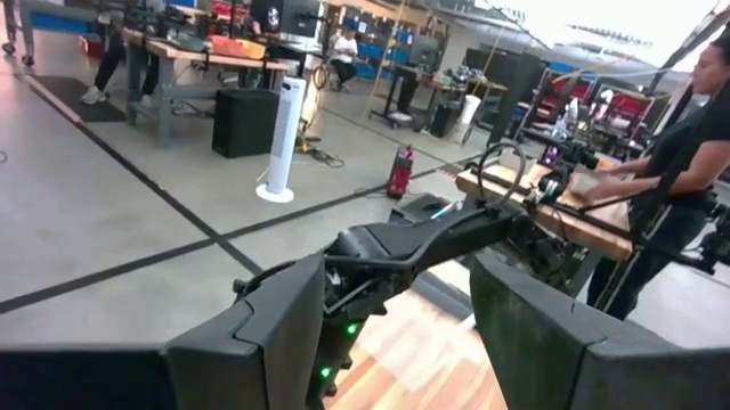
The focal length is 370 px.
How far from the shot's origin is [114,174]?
2738 mm

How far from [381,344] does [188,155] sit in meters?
3.211

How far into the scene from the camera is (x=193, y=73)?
140.90 inches

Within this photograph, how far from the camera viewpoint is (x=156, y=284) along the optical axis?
1.879 meters

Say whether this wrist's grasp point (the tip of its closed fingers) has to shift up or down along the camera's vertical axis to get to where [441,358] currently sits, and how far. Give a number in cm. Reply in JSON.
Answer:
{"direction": "down", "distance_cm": 25.1}

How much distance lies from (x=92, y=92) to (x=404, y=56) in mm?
3944

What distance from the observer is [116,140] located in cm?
323.8

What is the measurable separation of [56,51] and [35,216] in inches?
137.73

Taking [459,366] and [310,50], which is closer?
[459,366]

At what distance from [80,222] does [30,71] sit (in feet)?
11.114

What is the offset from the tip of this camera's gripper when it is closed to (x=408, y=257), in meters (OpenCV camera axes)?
(0.029, 0.028, 0.240)

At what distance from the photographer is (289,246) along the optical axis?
8.049 ft

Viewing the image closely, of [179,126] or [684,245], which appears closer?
[684,245]

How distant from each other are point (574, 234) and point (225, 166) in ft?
9.213

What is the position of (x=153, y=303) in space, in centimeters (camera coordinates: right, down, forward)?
(-102.8, 45.9, 176.2)

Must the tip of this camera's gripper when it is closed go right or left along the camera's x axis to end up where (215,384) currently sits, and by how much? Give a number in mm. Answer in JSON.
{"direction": "left", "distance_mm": 28}

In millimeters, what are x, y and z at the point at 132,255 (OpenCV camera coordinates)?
(-1290, 262, 2016)

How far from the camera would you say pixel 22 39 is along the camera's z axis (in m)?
4.055

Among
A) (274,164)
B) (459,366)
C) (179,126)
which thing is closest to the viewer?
(459,366)

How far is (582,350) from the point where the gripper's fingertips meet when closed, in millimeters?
56

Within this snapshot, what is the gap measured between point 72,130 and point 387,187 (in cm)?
288.5

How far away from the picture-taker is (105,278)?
5.999ft

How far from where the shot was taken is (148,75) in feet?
11.600

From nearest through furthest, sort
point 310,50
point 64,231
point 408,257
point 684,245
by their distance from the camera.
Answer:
point 408,257 < point 684,245 < point 64,231 < point 310,50

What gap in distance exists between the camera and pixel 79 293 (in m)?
1.706

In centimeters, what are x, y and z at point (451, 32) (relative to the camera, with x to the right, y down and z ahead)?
(119.4, -250.8, 524.2)

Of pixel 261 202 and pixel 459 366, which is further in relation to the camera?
pixel 261 202
